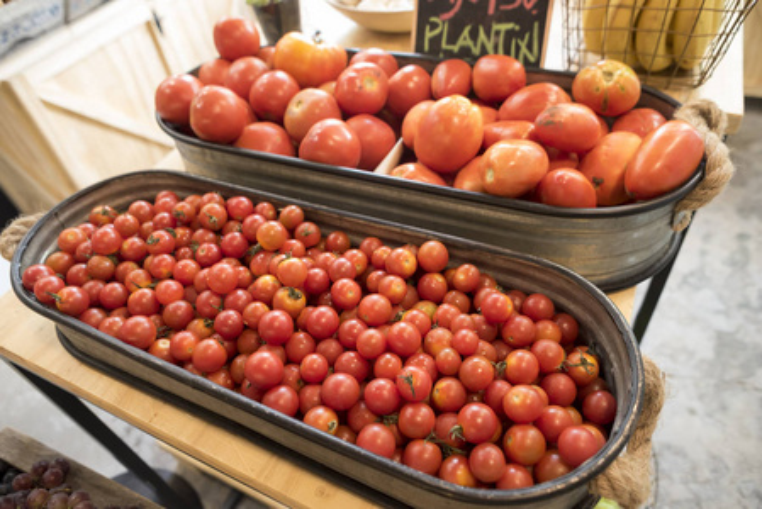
Question: How long is it, the large red tomato seen at x=664, y=160?
A: 16.6 centimeters
B: 7.8 centimeters
Answer: B: 7.8 centimeters

Question: I'm about to grab the large red tomato seen at x=664, y=160. How wide is it?
A: 4.9 centimeters
B: 3.5 centimeters
C: 2.4 centimeters
Answer: A: 4.9 centimeters

Question: From the galvanized metal container seen at x=462, y=211, how far is the large red tomato seen at x=664, y=160?
A: 5.7 centimeters
B: 3.3 centimeters
C: 10.0 centimeters
D: 17.3 centimeters
Answer: D: 17.3 centimeters

